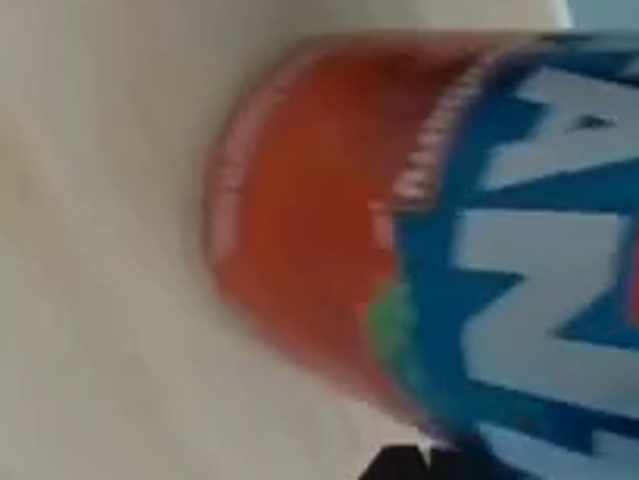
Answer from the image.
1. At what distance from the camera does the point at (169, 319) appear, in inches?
~7.4 inches
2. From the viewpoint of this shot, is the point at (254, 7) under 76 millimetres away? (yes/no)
no
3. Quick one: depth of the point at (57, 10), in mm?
~169 millimetres
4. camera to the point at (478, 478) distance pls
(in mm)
~94 millimetres
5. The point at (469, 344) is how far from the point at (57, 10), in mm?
~87 millimetres
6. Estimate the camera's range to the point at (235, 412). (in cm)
~19.9 centimetres
